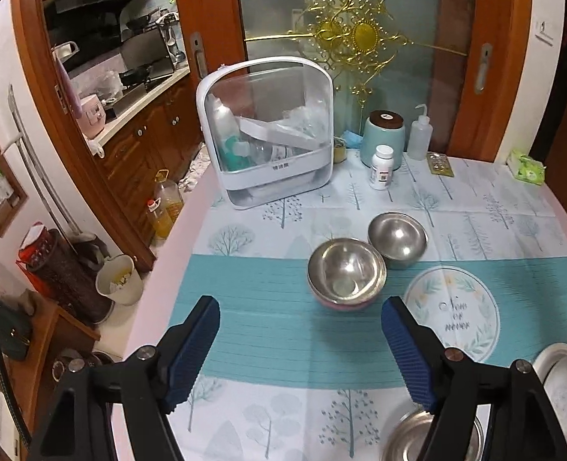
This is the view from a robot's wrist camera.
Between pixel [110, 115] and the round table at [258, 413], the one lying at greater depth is pixel [110, 115].
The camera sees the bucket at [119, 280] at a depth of one hundred twenty-seven centimetres.
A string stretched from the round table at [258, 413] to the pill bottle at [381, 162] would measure fifty-three centimetres.
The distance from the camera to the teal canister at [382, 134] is fifty-six centimetres.
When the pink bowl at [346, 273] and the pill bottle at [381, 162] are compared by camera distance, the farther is the pill bottle.
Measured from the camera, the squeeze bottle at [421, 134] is sixty-one centimetres away.
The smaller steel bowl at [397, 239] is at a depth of forty-five centimetres.
